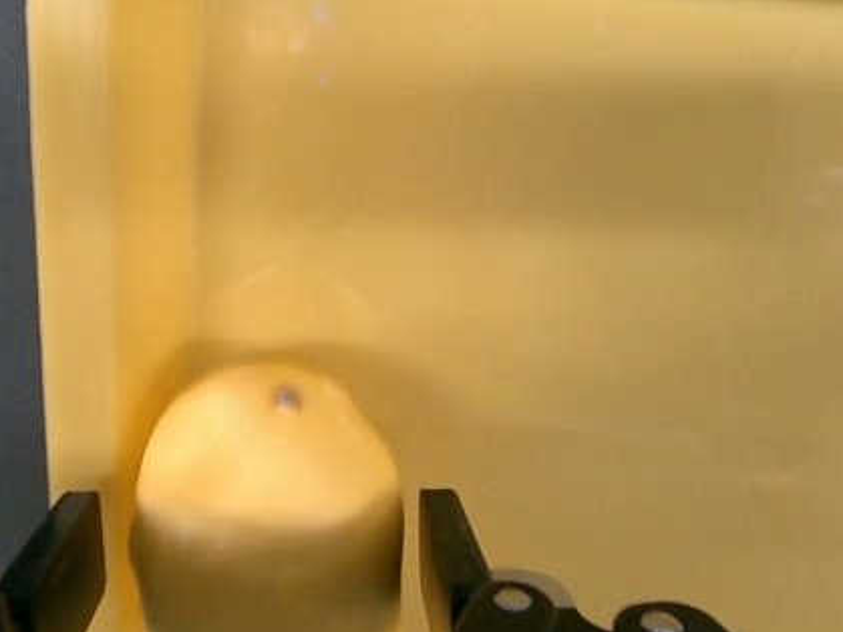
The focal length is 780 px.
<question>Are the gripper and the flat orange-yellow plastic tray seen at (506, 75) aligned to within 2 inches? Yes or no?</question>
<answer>No</answer>
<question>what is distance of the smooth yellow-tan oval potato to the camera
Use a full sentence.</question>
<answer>Measured from the camera, the smooth yellow-tan oval potato is 5.5 inches away.</answer>
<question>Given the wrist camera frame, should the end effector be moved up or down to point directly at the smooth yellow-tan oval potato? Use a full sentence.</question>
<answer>In image space, the end effector points at the smooth yellow-tan oval potato after moving up.</answer>
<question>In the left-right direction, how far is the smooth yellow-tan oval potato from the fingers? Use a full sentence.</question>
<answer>Measured sideways from the fingers, the position of the smooth yellow-tan oval potato is 0.1 inches right.</answer>
